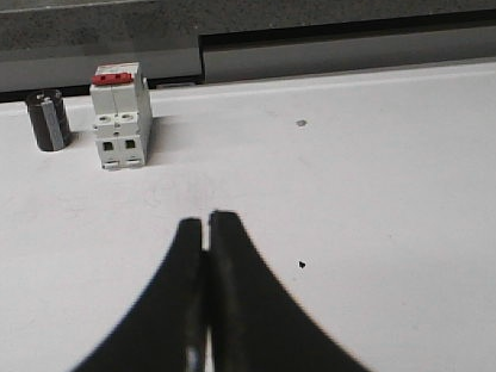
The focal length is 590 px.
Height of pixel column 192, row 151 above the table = 0 millimetres
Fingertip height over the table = 179 millimetres
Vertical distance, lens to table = 262 millimetres
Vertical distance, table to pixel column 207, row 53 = 30 millimetres
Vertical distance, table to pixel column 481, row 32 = 26 millimetres
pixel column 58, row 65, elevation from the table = 34 millimetres
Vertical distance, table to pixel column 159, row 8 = 87 millimetres
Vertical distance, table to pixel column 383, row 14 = 61 millimetres
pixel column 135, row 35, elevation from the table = 63 millimetres
